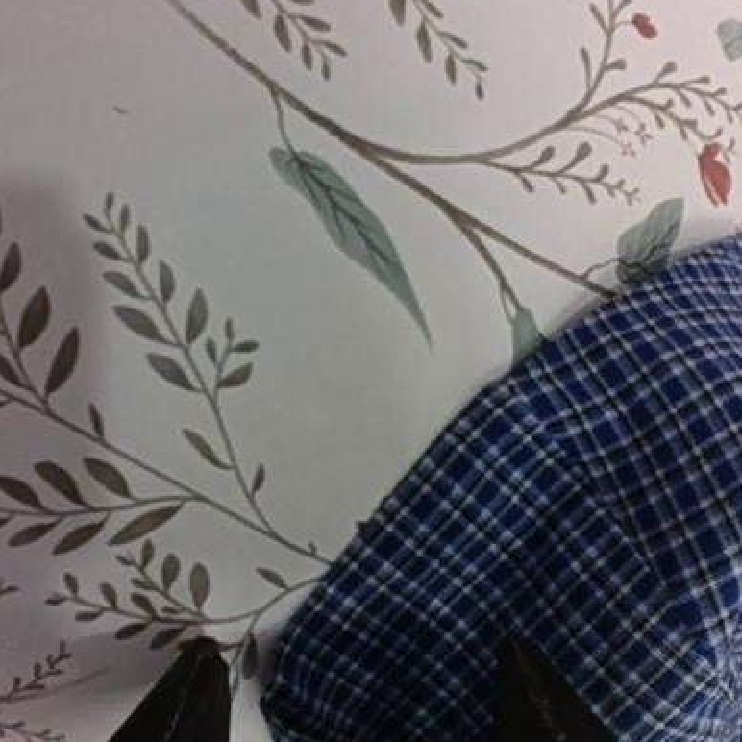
planar end effector move to the cloth located at (716, 498) ... 0.06 metres to the right / 0.02 metres up
the cloth located at (716, 498) observed depth ... 0.09 metres
